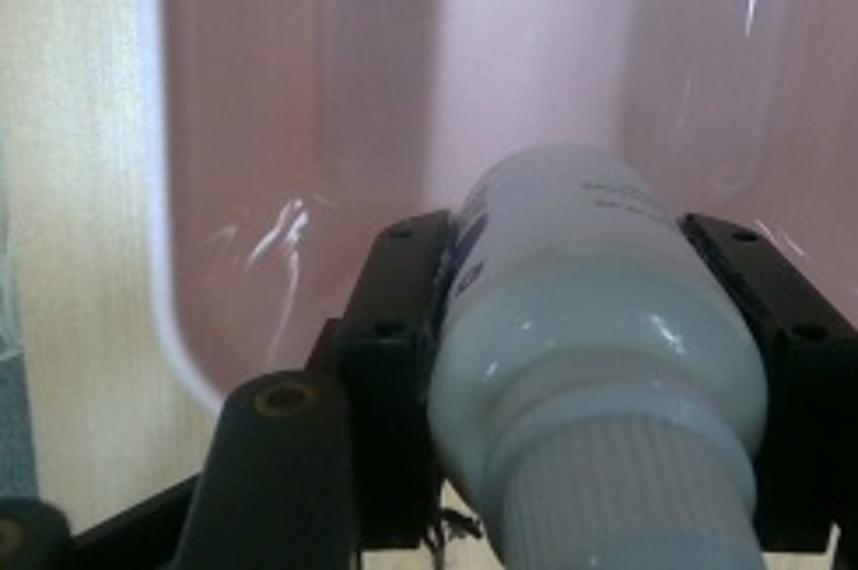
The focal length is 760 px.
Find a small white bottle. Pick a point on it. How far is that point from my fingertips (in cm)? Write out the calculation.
Where the fingertips would meet: at (548, 302), depth ≈ 11.2 cm
Small white bottle: at (597, 393), depth ≈ 6.5 cm
Ahead = object depth - fingertip depth = 6.5 - 11.2 = -4.7 cm
Right of the fingertips ≈ 0.0 cm
Down from the fingertips ≈ 0.4 cm
Distance = sqrt(ahead^2 + right^2 + down^2) = sqrt((-4.7)^2 + 0.0^2 + 0.4^2) = 4.7 cm
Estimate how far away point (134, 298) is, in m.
0.241
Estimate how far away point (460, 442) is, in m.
0.073
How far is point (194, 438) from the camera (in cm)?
25.8
